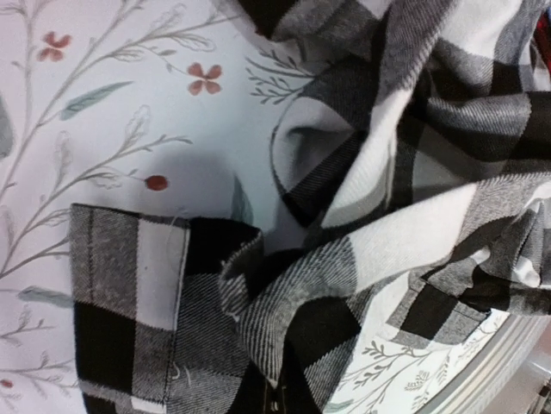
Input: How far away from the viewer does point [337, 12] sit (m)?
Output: 0.078 m
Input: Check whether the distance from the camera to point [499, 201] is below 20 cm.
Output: yep
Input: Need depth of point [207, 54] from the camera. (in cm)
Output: 9.9 cm
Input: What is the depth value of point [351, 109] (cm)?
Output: 10.5 cm
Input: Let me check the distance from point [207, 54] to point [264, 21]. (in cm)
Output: 2.5 cm
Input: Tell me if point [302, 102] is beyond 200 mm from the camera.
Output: nope
